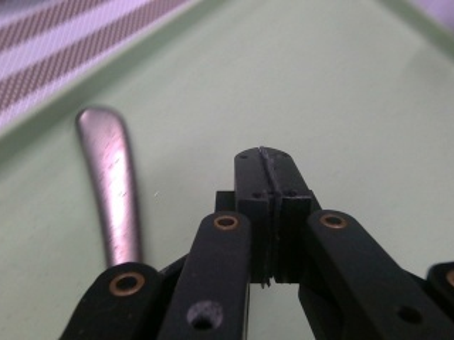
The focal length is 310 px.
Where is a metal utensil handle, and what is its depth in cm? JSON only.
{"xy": [114, 184], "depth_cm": 11.3}
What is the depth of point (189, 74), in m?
0.145
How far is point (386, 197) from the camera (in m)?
0.151
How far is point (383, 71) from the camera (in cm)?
19.3
